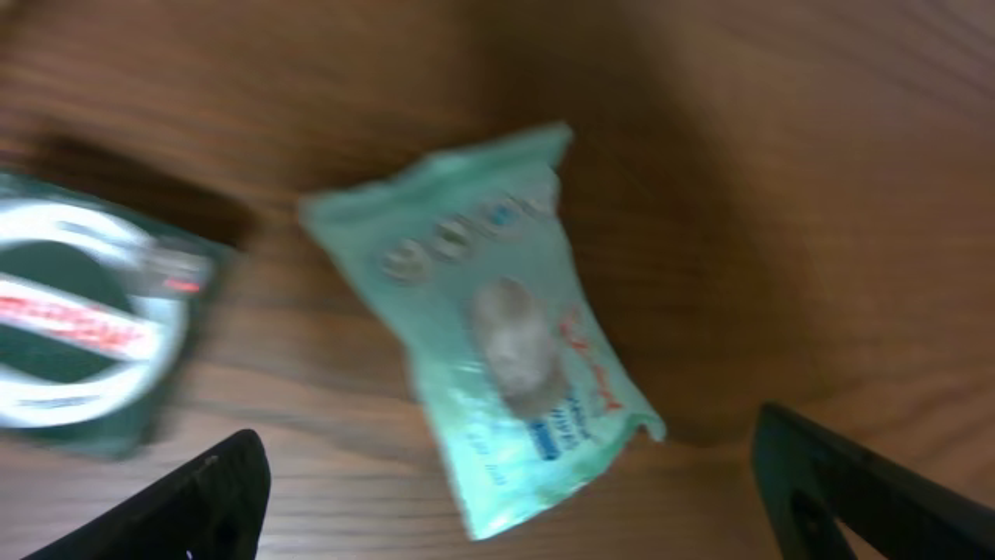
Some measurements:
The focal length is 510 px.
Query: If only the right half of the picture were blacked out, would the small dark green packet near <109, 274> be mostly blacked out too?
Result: no
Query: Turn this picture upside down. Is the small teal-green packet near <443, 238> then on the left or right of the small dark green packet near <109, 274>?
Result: left
